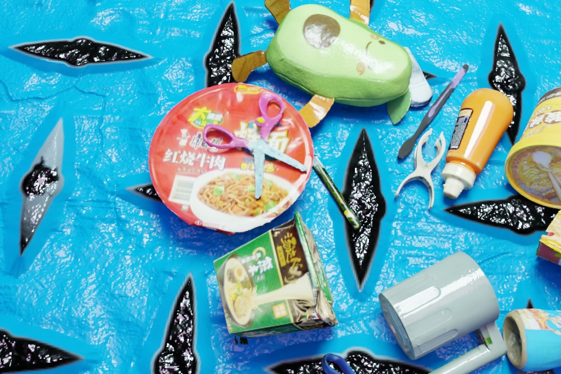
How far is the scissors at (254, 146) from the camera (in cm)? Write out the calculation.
Edges: (260, 94), (305, 172)
Physical span parallel to the image plane ≈ 10.4 cm
Span in pixels = √((305 − 260)² + (172 − 94)²) = 90 px
Focal length ≈ 540 px
Depth = focal length × physical span ÷ span in pixels = 540 × 10.4 ÷ 90 = 62.4 cm
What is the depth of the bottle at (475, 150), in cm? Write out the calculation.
Edges: (503, 93), (443, 194)
Physical span parallel to the image plane ≈ 14.9 cm
Span in pixels = √((503 − 443)² + (194 − 93)²) = 117 px
Depth = focal length × physical span ÷ span in pixels = 540 × 14.9 ÷ 117 = 68.8 cm
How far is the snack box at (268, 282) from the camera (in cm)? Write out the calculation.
Edges: (295, 212), (322, 327)
Physical span parallel to the image plane ≈ 12.8 cm
Span in pixels = √((322 − 295)² + (327 − 212)²) = 118 px
Depth = focal length × physical span ÷ span in pixels = 540 × 12.8 ÷ 118 = 58.6 cm
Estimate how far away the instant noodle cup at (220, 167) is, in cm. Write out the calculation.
Edges: (147, 160), (313, 160)
Physical span parallel to the image plane ≈ 20.2 cm
Span in pixels = 313 − 147 = 166 px
Depth = focal length × physical span ÷ span in pixels = 540 × 20.2 ÷ 166 = 65.7 cm
